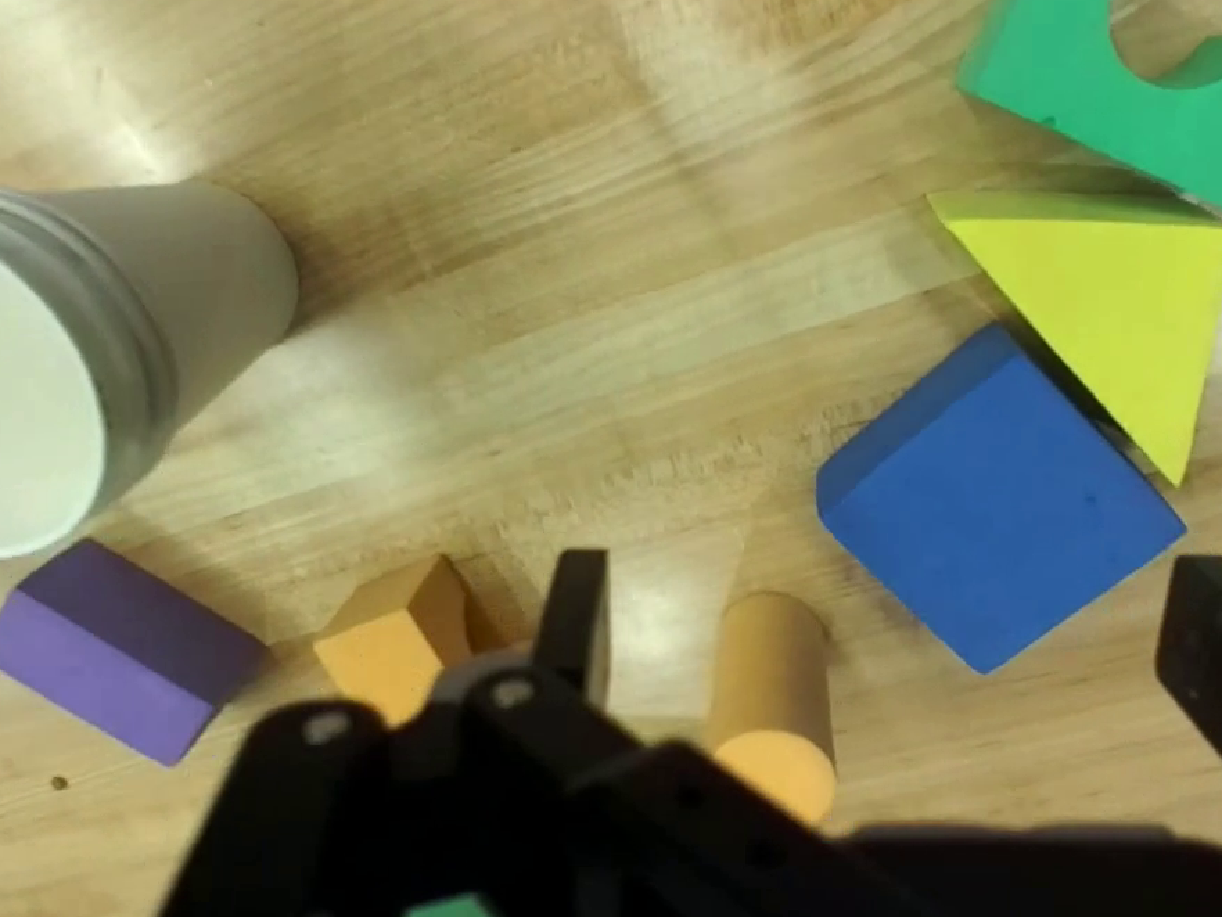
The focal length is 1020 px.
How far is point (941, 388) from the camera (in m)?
0.294
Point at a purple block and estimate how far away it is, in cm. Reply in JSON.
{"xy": [99, 639], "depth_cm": 33.6}
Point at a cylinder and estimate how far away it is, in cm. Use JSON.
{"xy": [771, 736], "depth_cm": 28.0}
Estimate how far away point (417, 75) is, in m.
0.292
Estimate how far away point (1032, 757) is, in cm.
36.4
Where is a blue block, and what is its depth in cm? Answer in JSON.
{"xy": [985, 503], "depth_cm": 28.7}
